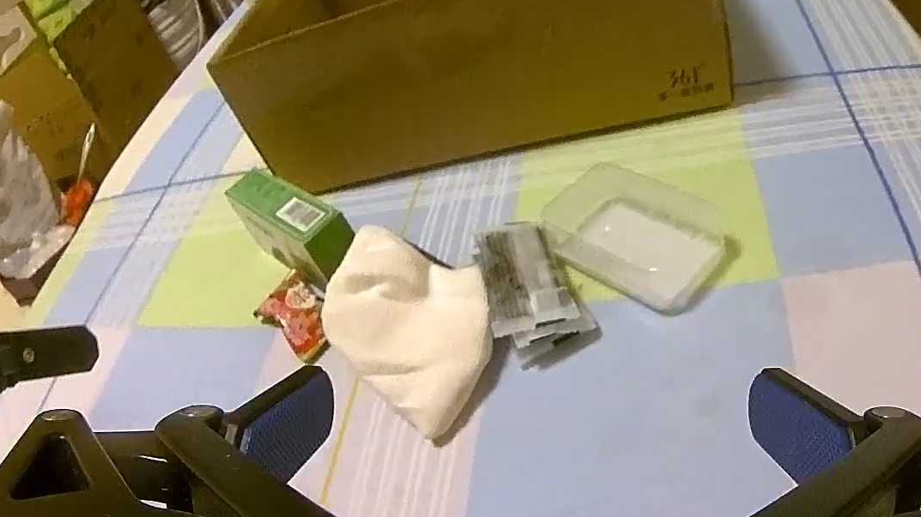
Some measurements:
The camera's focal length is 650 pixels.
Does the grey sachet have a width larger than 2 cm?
Yes.
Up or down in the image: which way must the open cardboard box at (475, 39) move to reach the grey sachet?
Down.
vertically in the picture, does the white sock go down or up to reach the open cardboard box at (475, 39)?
Up.
